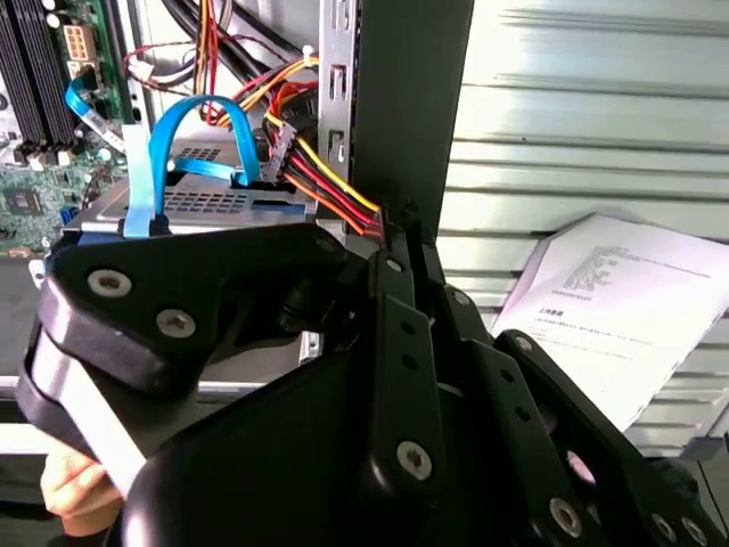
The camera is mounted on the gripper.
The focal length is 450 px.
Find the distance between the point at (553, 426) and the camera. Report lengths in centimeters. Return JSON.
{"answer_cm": 10.6}

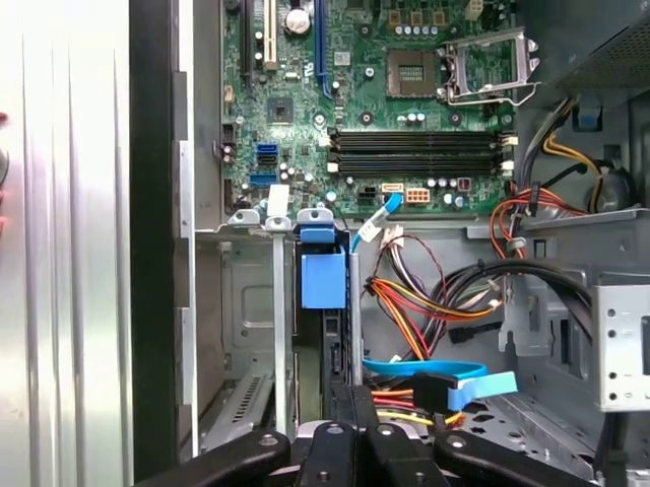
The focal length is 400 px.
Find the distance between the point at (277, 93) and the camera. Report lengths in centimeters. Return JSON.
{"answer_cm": 33.5}

